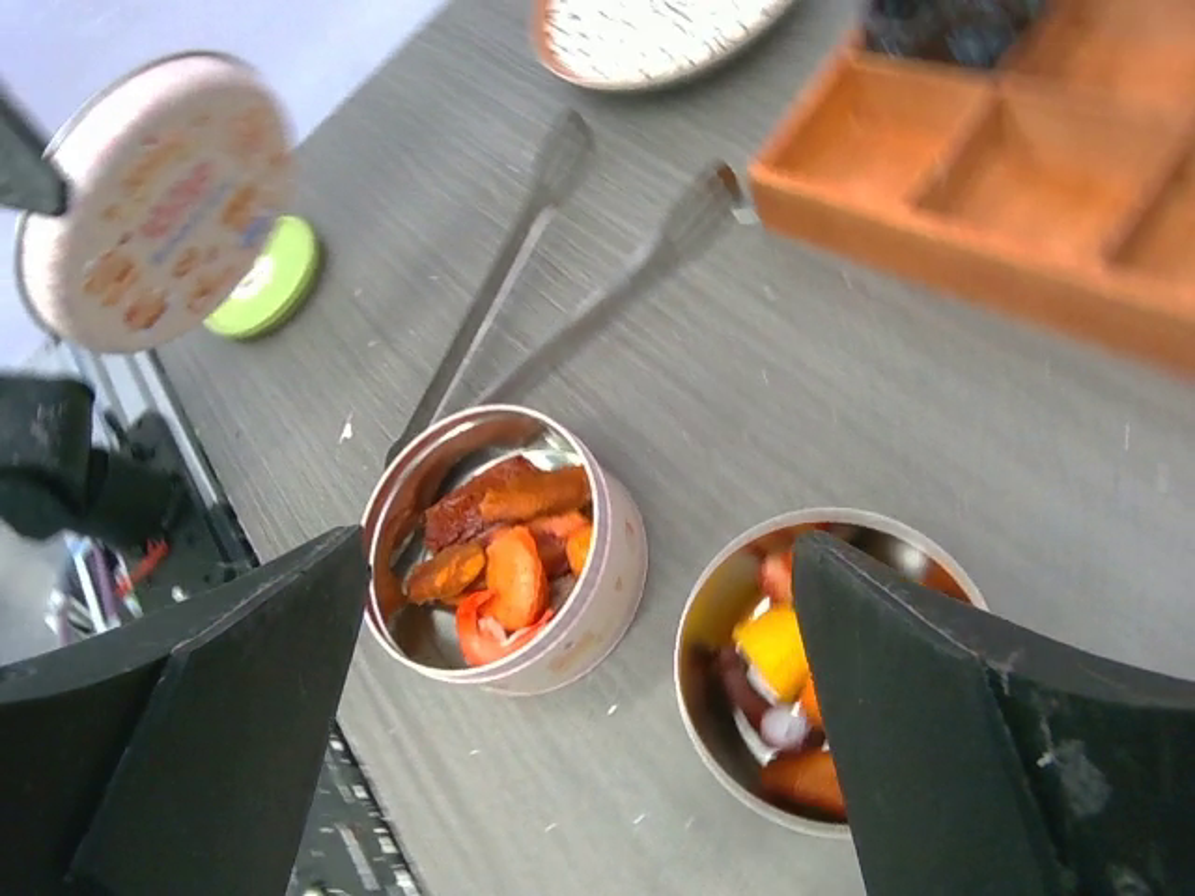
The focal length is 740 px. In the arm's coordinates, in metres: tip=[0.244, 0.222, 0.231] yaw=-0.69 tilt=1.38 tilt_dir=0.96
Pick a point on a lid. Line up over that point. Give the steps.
Lid: at (172, 159)
Where the gripper would land: (751, 700)
Error right in the picture ≈ -0.157 m
Error up in the picture ≈ 0.168 m
Picture right, in the arm's axes = (cos(yaw), sin(yaw)) = (cos(-0.69), sin(-0.69)) = (0.771, -0.637)
Picture up, in the arm's axes = (-sin(yaw), cos(yaw)) = (0.637, 0.771)
Move = error right × picture right + error up × picture up = -0.157 × (0.771, -0.637) + 0.168 × (0.637, 0.771) = (-0.014, 0.230) m
Target = tip + move = (0.244, 0.222) + (-0.014, 0.230) = (0.230, 0.452) m
Distance to move = √((-0.014)² + 0.230²) = 0.230 m
Lined up before the move (within 0.02 m)? 0.230 ≥ 0.02, so no
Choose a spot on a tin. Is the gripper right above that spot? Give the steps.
Tin: at (471, 439)
Where the gripper would land: (751, 700)
Error right in the picture ≈ -0.138 m
Error up in the picture ≈ 0.147 m
Picture right, in the arm's axes = (cos(yaw), sin(yaw)) = (cos(-0.69), sin(-0.69)) = (0.771, -0.637)
Picture up, in the arm's axes = (-sin(yaw), cos(yaw)) = (0.637, 0.771)
Move = error right × picture right + error up × picture up = -0.138 × (0.771, -0.637) + 0.147 × (0.637, 0.771) = (-0.013, 0.201) m
Target = tip + move = (0.244, 0.222) + (-0.013, 0.201) = (0.231, 0.423) m
Distance to move = √((-0.013)² + 0.201²) = 0.201 m
Lined up (within 0.02 m)? 0.201 ≥ 0.02, so no
